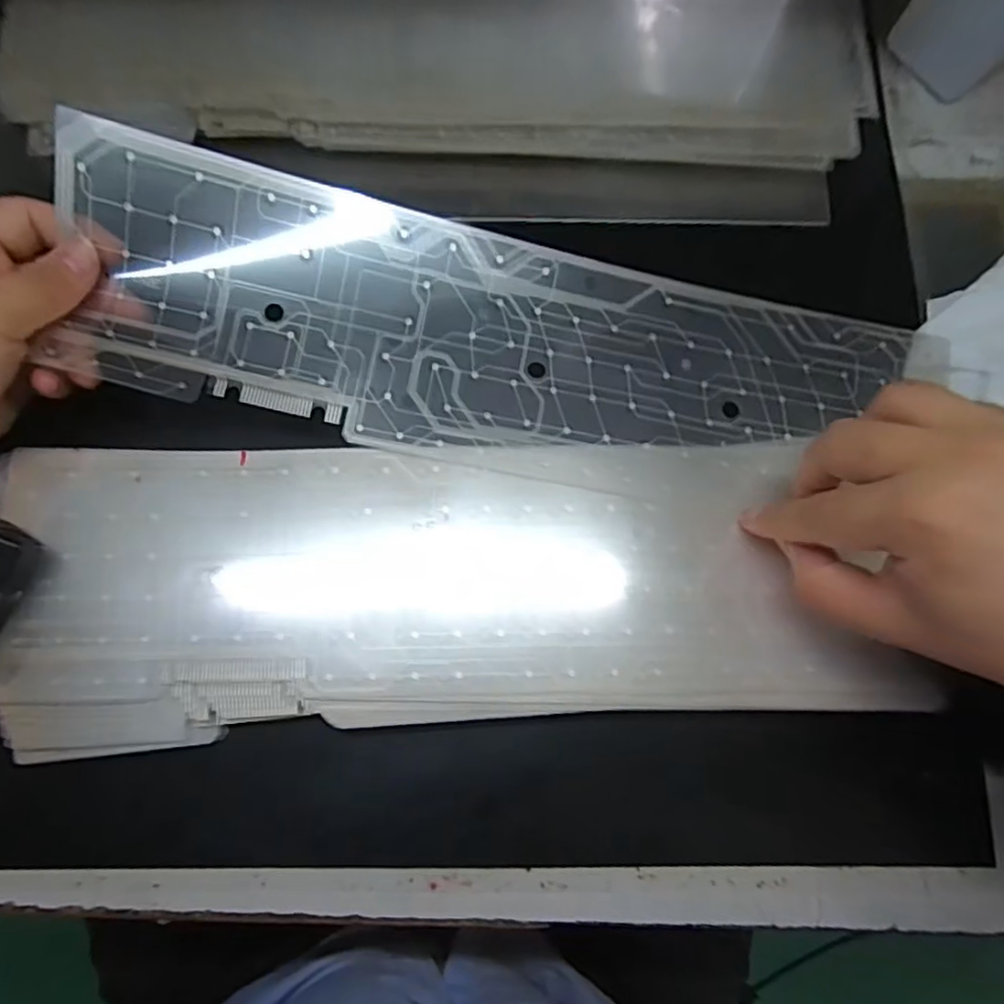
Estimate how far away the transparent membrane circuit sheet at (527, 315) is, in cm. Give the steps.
Edge pixels: (54, 142), (907, 371)
True size: about 40.4 cm
Apparent size = sqrt((907 - 54)^2 + (371 - 142)^2) = 883 px
Focal length: about 630 px
Distance = focal length * true size / apparent size = 630 * 40.4 / 883 = 28.8 cm
